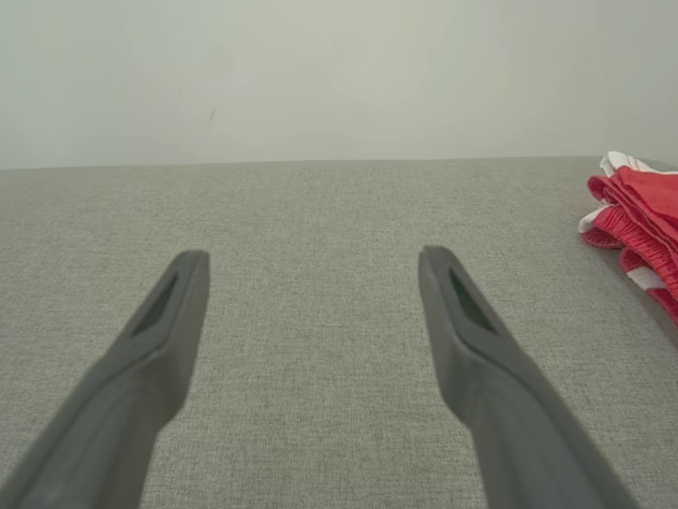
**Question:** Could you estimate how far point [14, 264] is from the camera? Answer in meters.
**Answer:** 0.323 m.

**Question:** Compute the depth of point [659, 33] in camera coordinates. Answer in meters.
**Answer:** 0.571 m.

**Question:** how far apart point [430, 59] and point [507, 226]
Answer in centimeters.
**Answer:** 30.8 cm.

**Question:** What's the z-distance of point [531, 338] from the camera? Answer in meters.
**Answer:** 0.267 m.

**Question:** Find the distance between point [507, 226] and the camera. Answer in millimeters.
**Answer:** 362 mm.

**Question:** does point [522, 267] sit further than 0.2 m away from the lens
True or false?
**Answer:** True.

